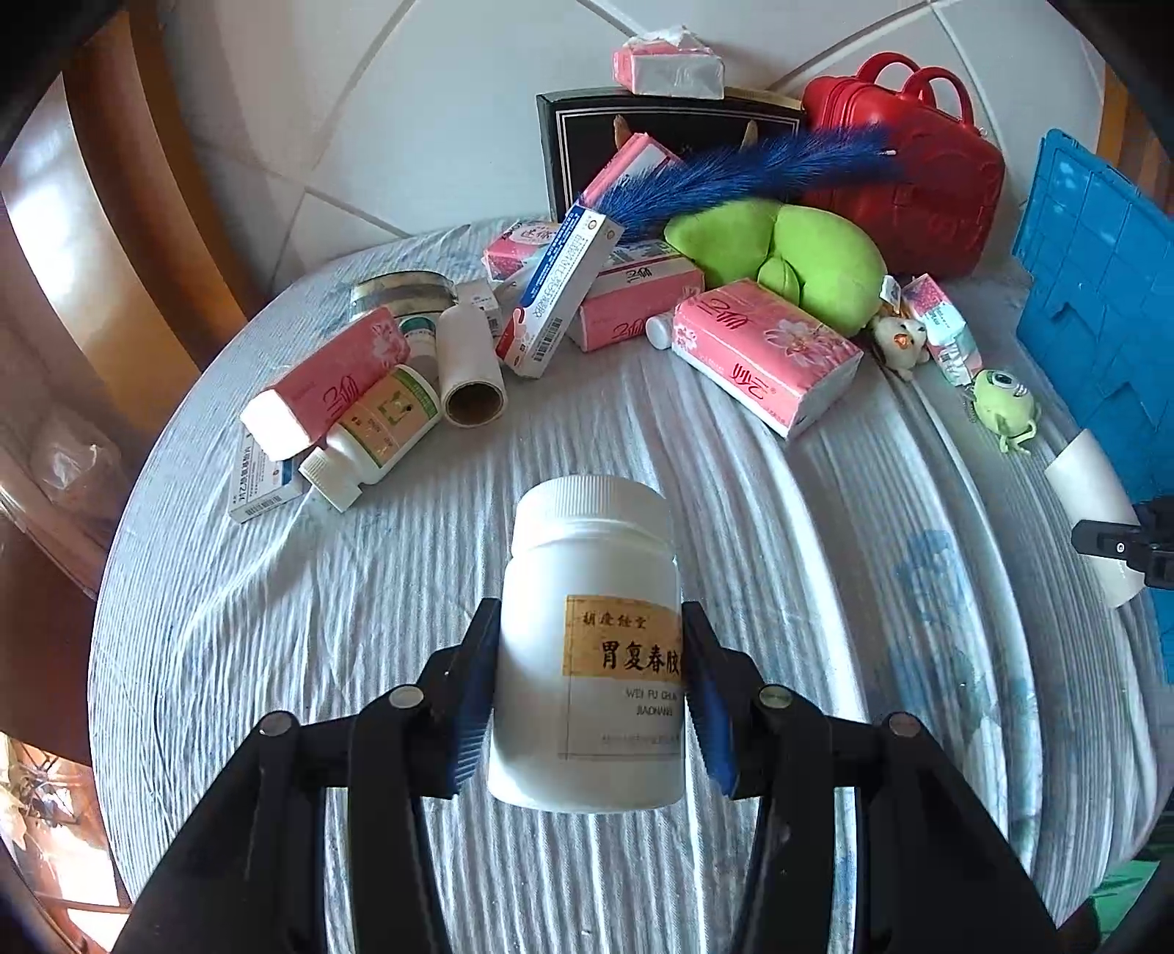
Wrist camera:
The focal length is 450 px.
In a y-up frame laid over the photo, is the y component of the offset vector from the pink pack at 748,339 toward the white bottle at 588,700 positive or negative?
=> Negative.
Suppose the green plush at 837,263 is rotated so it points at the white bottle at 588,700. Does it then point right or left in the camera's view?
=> Left.
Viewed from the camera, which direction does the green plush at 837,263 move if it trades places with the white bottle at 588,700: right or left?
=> Left.
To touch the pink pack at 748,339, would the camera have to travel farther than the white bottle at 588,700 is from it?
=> Yes.
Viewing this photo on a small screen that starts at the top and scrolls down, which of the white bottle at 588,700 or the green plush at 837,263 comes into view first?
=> The green plush.
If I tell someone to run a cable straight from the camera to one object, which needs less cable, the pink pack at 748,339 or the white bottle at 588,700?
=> The white bottle.
